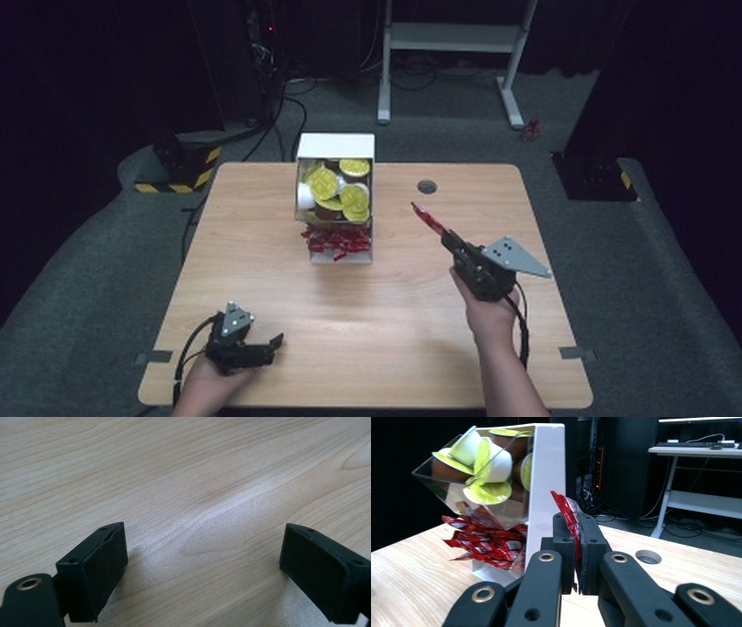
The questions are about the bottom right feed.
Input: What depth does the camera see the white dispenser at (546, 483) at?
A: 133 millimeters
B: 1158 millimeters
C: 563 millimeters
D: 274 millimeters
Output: D
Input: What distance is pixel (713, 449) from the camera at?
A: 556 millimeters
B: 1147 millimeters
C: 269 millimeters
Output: B
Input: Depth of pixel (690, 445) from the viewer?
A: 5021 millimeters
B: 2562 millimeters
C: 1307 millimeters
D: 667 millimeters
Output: C
